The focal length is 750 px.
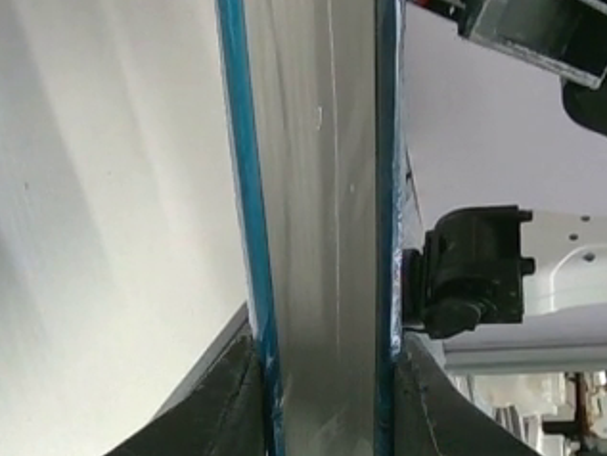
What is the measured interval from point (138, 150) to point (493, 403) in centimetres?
85.2

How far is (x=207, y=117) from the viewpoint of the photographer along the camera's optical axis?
17.43 inches

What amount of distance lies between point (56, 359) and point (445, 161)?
2.142 ft

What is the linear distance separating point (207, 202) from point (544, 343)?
2.100 feet

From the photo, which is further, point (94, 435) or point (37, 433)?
point (94, 435)

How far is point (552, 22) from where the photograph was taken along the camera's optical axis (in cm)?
23.8

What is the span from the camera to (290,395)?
0.412 ft

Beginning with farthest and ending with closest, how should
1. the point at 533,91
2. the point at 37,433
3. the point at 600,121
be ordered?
the point at 533,91
the point at 600,121
the point at 37,433

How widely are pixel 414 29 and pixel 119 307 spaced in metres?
0.582

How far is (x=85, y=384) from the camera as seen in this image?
0.315 m

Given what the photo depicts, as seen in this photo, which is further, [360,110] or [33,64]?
[33,64]

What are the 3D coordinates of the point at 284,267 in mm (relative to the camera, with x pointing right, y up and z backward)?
(-3, -6, -111)

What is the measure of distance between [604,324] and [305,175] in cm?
88.6

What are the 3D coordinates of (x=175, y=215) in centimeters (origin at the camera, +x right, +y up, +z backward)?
(-6.7, 0.6, -39.8)

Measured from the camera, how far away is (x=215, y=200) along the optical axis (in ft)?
1.445

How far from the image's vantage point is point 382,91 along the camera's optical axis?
0.312 ft

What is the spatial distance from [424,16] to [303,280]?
755 millimetres

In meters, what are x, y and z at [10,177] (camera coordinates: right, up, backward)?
(-0.111, 0.019, -0.288)

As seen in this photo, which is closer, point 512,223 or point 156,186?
point 156,186

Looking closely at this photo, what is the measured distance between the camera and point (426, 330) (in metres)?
0.561

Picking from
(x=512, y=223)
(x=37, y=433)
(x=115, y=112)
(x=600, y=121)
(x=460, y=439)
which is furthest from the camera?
(x=512, y=223)

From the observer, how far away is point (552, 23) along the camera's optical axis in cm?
23.8

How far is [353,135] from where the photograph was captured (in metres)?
0.098
